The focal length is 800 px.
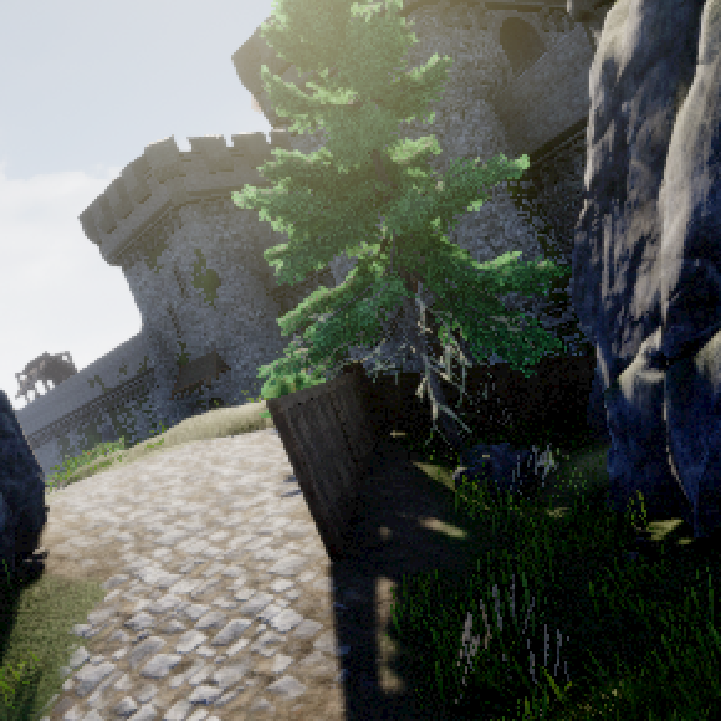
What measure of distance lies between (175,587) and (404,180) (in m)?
8.00

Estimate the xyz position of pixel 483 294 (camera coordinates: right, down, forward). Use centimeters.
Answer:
(247, -127, 1552)

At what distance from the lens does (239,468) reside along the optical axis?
1451 cm

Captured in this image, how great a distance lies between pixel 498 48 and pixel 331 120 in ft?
66.6

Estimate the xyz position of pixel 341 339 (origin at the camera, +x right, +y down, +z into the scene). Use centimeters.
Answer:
(-24, -37, 1544)

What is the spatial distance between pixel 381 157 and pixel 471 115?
49.1ft

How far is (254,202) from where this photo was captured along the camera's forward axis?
14207mm

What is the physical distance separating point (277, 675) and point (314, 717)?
2.71ft

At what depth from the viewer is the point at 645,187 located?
35.6ft

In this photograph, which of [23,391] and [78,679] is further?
[23,391]

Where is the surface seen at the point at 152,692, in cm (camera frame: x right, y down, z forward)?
(-189, 317, 794)

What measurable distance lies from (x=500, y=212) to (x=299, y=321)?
14351 millimetres

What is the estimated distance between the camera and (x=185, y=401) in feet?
166

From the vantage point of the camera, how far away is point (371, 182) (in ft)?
51.0

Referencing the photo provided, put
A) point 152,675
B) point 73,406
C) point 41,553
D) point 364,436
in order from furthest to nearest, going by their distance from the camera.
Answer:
point 73,406
point 364,436
point 41,553
point 152,675

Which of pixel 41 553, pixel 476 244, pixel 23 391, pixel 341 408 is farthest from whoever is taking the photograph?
pixel 23 391

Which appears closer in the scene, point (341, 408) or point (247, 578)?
point (247, 578)

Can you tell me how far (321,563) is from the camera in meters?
9.23

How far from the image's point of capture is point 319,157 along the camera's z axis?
15.1 m

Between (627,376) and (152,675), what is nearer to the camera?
(152,675)

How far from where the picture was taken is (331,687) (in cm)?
703

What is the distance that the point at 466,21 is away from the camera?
1176 inches

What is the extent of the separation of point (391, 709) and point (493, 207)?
2376cm
